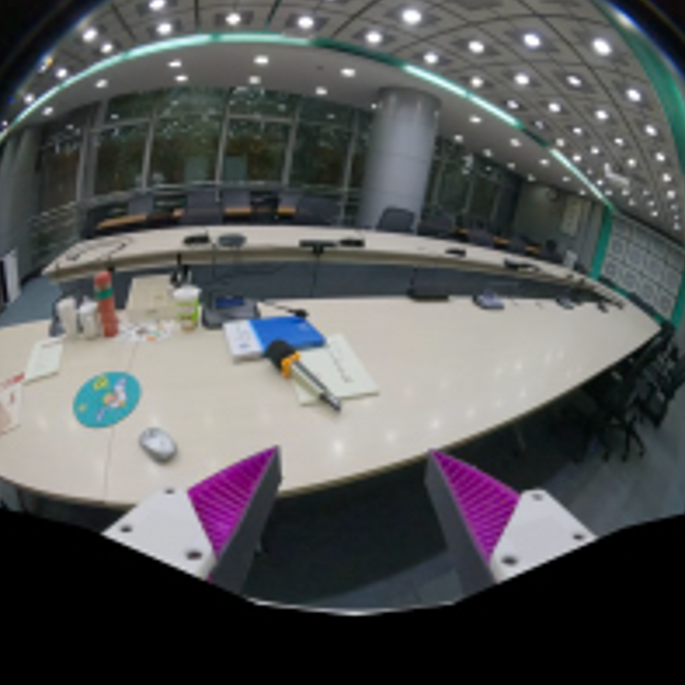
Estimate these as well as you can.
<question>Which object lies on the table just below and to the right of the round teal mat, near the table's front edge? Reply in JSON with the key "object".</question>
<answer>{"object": "computer mouse"}</answer>
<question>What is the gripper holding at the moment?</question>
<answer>Nothing</answer>
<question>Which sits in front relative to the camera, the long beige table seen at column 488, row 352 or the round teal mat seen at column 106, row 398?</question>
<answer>the round teal mat</answer>
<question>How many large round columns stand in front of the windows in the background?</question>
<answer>One</answer>
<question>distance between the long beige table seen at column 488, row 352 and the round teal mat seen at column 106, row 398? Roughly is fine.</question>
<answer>~1301 mm</answer>
